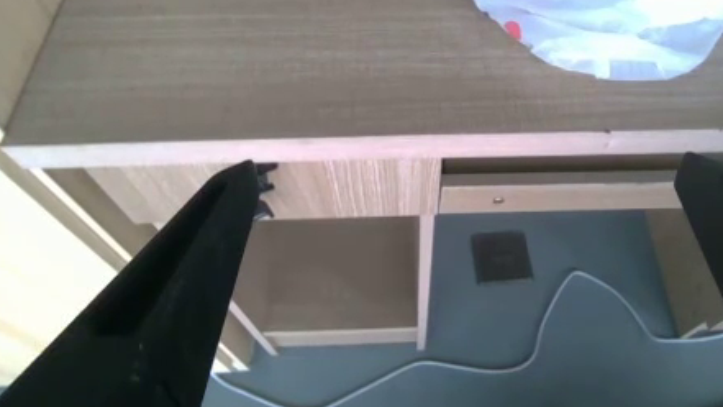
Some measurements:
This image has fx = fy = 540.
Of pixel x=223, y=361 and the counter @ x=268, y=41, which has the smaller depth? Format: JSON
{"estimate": "counter @ x=268, y=41"}
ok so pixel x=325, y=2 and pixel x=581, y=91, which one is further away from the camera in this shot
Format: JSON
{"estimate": "pixel x=325, y=2"}
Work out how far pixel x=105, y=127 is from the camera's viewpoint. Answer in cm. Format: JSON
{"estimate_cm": 40.3}
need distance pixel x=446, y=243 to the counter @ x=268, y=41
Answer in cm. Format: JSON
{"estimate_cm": 74.4}
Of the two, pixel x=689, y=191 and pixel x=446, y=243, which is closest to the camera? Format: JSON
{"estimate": "pixel x=689, y=191"}
